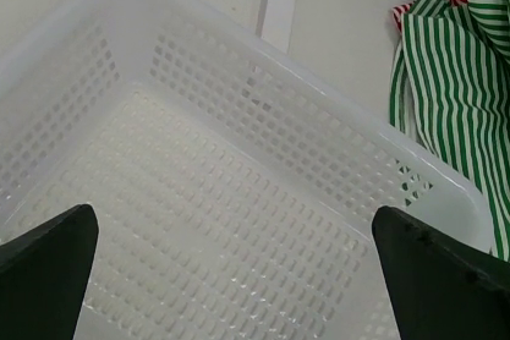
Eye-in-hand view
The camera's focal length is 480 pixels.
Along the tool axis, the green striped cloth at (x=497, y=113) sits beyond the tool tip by 265 millimeters.
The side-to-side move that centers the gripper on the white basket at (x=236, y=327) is 5 millimeters left.
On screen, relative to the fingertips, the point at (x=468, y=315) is lower.
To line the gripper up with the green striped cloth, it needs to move 254 millimeters right.
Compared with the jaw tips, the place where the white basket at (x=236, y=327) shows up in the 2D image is lower.
